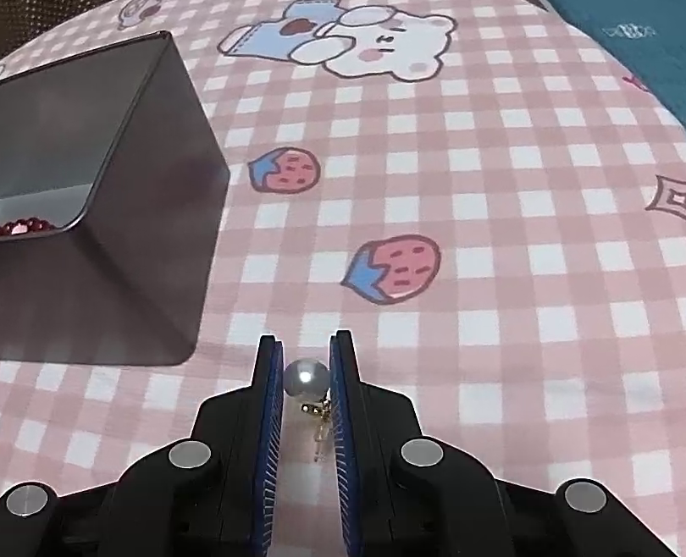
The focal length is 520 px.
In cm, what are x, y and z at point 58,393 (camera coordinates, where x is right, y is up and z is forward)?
(-10.1, -4.3, 16.5)

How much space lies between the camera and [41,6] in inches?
25.75

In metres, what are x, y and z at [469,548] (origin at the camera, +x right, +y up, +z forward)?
(0.017, -0.035, 0.061)

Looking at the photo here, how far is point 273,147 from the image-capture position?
220mm

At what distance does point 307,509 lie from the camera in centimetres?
13.3

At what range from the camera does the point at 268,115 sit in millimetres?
235

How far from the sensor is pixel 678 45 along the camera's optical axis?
0.669m

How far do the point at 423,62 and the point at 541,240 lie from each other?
120mm

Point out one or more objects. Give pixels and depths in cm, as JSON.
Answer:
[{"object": "pearl earring", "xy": [306, 377], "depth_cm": 12.6}]

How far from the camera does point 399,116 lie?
21.9cm

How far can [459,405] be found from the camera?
14.4 centimetres

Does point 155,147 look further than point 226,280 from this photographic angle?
No

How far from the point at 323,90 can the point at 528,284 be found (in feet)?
0.457

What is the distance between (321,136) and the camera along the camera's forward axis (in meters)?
0.220

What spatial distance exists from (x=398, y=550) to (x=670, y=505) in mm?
95

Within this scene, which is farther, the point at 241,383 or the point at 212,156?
the point at 212,156

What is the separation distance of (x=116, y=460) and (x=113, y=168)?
0.299ft

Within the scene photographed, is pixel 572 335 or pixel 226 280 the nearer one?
pixel 572 335
